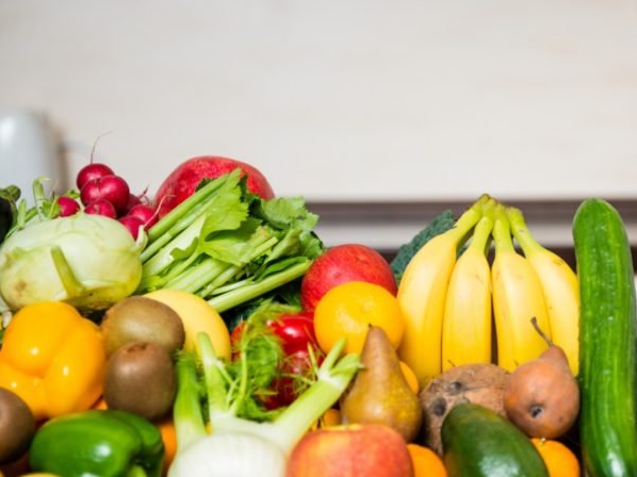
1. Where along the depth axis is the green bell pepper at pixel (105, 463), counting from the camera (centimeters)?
93.7 centimeters
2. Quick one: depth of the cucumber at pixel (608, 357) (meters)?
1.040 meters
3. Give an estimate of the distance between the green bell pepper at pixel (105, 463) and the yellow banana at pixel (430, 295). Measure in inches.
11.7 inches
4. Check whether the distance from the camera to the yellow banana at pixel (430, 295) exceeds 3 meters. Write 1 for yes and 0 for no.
0
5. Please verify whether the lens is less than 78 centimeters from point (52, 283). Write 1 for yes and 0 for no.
0
